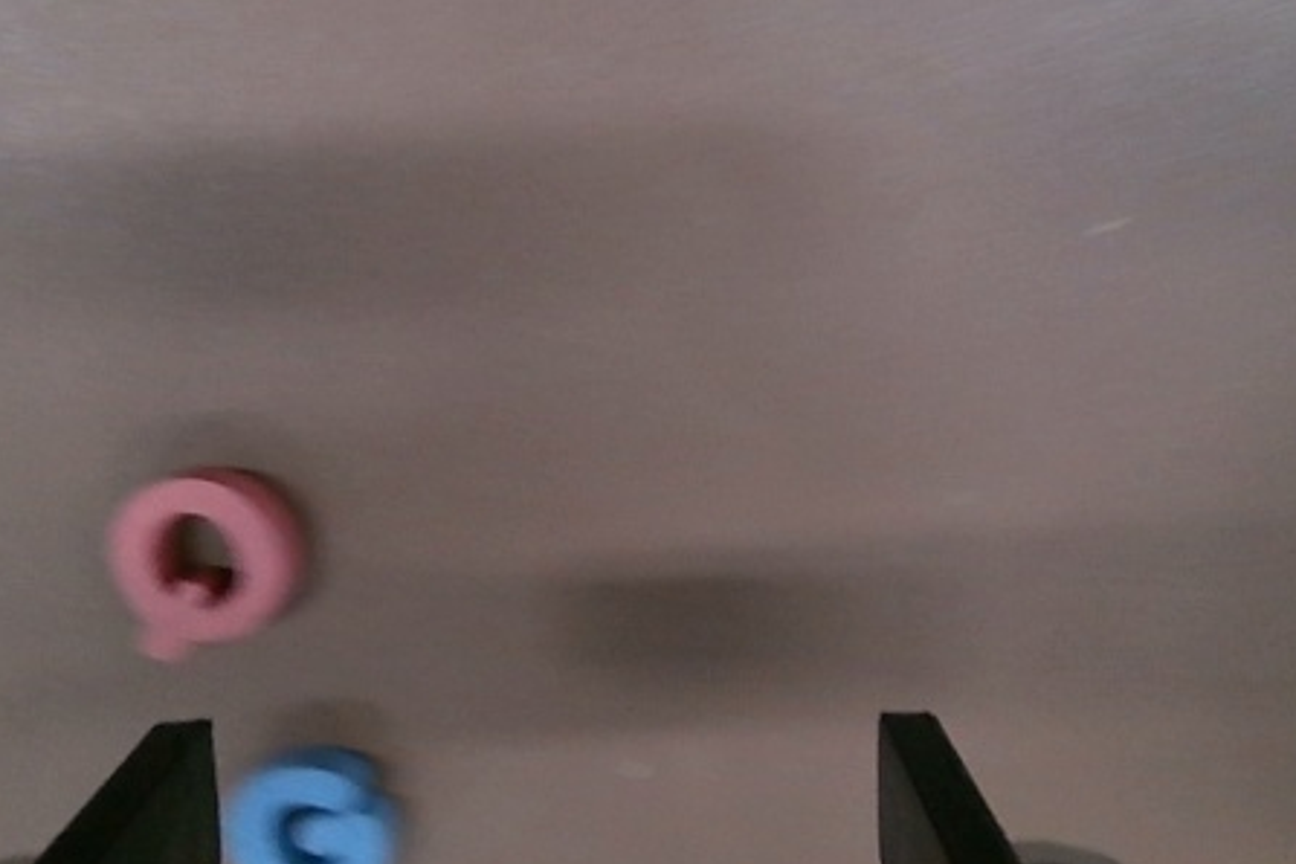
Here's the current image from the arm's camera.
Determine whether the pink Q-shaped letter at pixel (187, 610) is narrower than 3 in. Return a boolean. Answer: true
